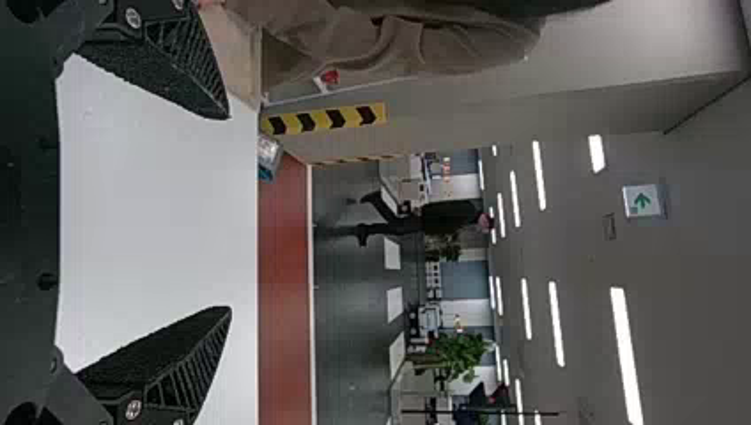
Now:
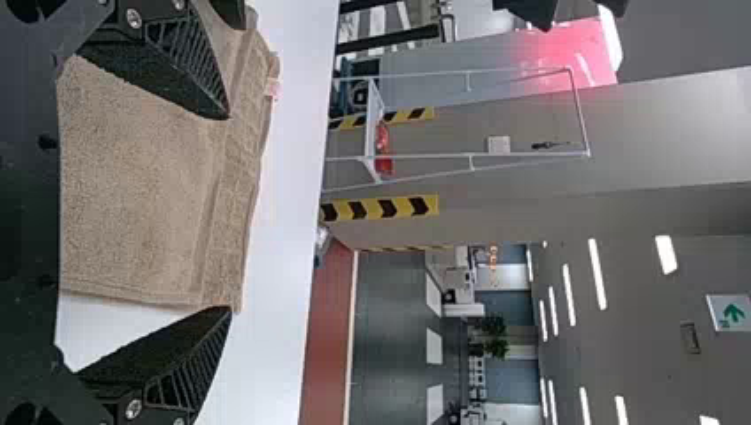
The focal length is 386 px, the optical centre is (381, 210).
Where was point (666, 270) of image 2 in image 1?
[596, 168]
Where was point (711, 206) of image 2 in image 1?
[631, 104]
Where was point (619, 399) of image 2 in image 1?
[551, 284]
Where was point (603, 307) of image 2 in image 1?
[543, 207]
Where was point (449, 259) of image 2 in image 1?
[403, 171]
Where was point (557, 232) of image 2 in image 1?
[501, 135]
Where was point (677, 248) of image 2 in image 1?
[606, 147]
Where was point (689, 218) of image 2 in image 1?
[614, 117]
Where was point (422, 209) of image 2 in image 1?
[370, 118]
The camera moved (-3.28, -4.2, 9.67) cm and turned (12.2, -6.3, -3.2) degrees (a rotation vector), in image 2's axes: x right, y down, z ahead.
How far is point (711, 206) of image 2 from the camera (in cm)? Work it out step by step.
Same point in image 1: (631, 104)
Lens distortion: small
With the camera's turn undone = (631, 104) rotated by (-12.2, 6.3, 3.2) degrees = (690, 200)
Shift in x = 690 - 711 = -21 px
Pixels from centre = 690 - 381 = 309 px
Depth = (focal length · move right - pixels from centre · move ahead) / shift = (386 · (-3.28) - 309 · 9.67) / (-21) = (-1266.08 - 2988.03) / (-21) = -4254.11 / (-21) = 202.6 cm
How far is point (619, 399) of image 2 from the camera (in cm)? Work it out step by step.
Same point in image 1: (551, 284)
Lens distortion: small
With the camera's turn undone = (551, 284) rotated by (-12.2, 6.3, 3.2) degrees = (612, 394)
Shift in x = 612 - 619 = -7 px, too small to triangulate
Estimated depth ≈ 516.4 cm
